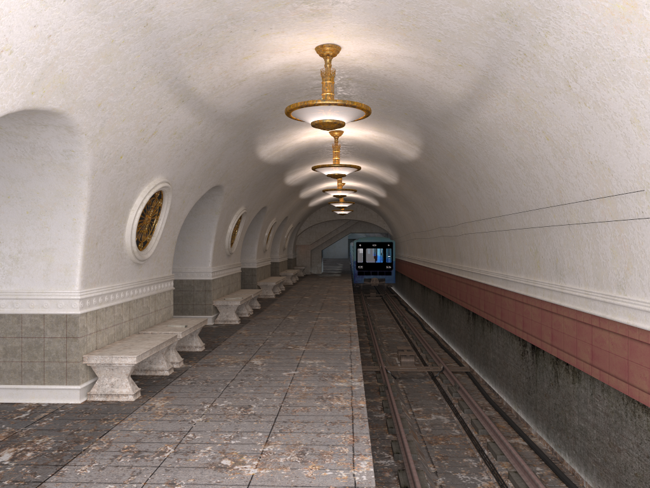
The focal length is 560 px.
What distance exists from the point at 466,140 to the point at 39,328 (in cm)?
615

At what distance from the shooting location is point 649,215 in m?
4.72

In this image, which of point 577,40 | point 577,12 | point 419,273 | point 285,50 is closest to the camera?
point 577,12

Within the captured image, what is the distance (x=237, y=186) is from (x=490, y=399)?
652 centimetres

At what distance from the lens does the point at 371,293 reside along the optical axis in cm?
3064

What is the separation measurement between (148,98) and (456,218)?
8233 millimetres

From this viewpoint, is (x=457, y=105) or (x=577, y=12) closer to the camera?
(x=577, y=12)

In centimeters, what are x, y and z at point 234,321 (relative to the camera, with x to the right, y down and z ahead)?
(-197, 168, 1224)

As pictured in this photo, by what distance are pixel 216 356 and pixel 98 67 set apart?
5.10 metres

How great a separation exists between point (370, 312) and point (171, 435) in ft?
59.1

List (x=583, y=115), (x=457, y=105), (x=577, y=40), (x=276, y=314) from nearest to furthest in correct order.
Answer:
(x=577, y=40) → (x=583, y=115) → (x=457, y=105) → (x=276, y=314)

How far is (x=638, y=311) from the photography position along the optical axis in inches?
201

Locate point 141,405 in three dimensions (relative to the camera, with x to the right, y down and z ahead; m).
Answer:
(-1.98, 1.74, 6.08)

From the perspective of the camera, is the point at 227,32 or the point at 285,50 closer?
the point at 227,32

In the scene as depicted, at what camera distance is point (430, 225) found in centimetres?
1645

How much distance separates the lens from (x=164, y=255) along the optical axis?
8937 millimetres

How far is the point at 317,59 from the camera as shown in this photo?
22.7 ft

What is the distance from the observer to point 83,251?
20.3 feet

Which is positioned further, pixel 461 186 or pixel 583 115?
pixel 461 186

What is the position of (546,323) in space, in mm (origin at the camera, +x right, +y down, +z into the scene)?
(2955, 1064, 7519)

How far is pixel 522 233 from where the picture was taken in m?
8.24

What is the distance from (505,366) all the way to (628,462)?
14.1 feet

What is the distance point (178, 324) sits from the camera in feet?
28.4
